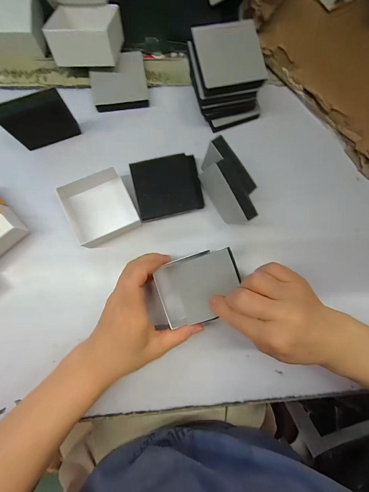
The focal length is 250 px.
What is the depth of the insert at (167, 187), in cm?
28.5
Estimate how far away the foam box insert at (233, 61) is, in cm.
24.7
